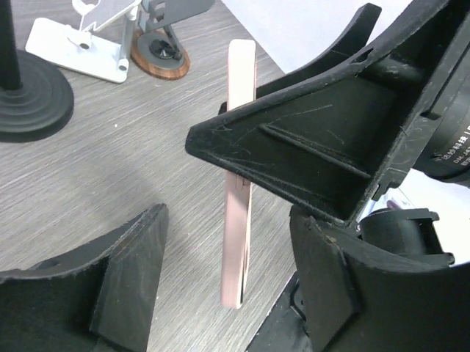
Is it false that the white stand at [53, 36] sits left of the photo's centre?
No.
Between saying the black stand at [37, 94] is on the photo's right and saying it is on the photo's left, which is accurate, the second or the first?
The second.
